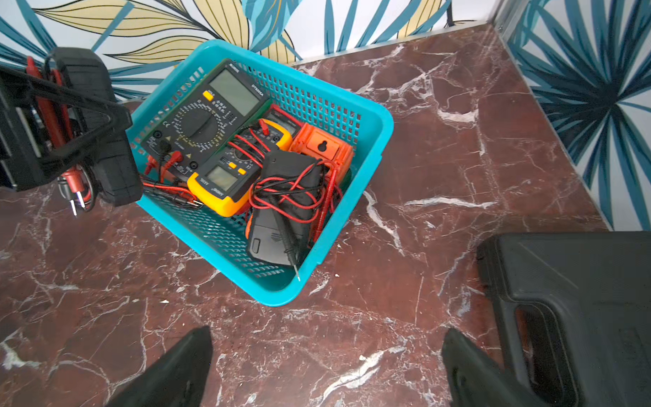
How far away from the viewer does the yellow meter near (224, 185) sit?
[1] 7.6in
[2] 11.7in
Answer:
[2] 11.7in
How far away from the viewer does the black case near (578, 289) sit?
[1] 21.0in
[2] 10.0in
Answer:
[2] 10.0in
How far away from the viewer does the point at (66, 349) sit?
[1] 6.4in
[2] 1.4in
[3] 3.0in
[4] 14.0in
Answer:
[4] 14.0in
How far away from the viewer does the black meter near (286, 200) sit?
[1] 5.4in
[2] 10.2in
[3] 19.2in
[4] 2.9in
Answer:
[2] 10.2in
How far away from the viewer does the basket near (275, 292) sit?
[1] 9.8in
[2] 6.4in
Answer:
[1] 9.8in
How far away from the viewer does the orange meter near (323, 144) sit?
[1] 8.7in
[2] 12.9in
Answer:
[2] 12.9in
